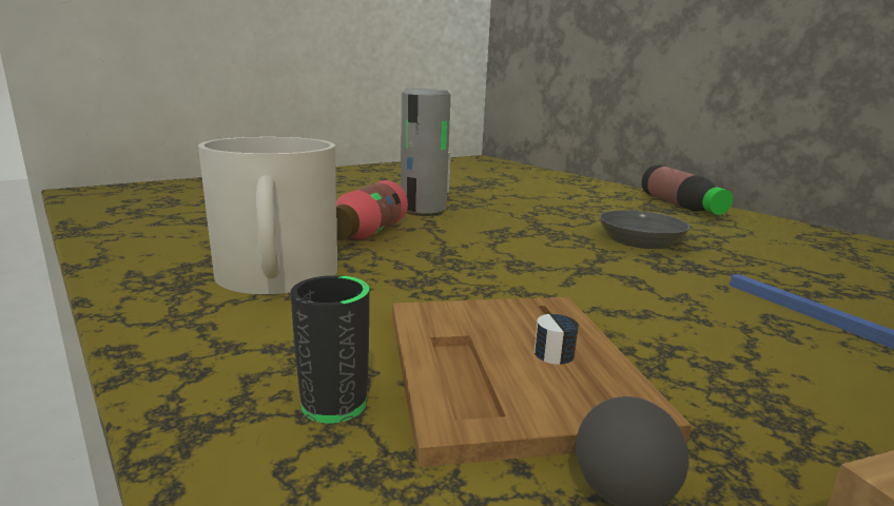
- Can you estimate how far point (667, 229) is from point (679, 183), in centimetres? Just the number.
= 14.7
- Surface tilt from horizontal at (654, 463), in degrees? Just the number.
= 63
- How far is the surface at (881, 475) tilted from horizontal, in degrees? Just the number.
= 0
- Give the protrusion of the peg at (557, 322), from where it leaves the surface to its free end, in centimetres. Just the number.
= 1.9
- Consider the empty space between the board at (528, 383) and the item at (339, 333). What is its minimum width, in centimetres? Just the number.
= 1.9
